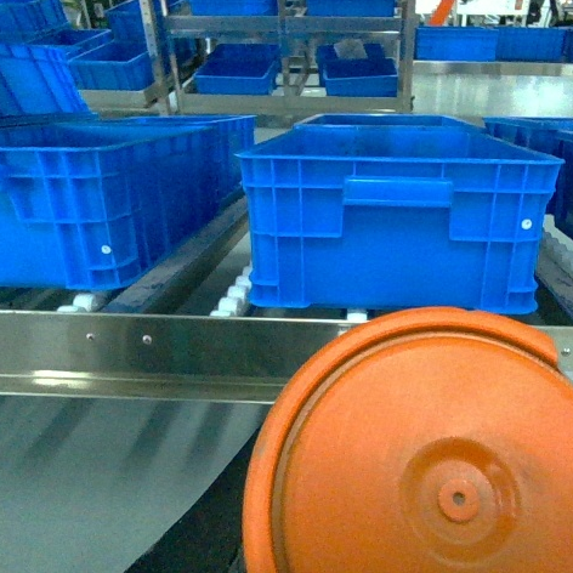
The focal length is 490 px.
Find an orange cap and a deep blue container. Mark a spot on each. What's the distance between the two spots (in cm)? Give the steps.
Orange cap: pixel (432, 444), depth ≈ 7.1 cm
Deep blue container: pixel (370, 215), depth ≈ 48.0 cm
Difference across the image ≈ 9.8 cm
Depth difference = 48.0 - 7.1 = 40.9 cm
Total distance = √(difference across the image² + depth difference²) = √(9.8² + 40.9²) = 42.1 cm
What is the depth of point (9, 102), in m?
1.010
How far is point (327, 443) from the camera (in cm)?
7.0
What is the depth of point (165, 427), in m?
0.844
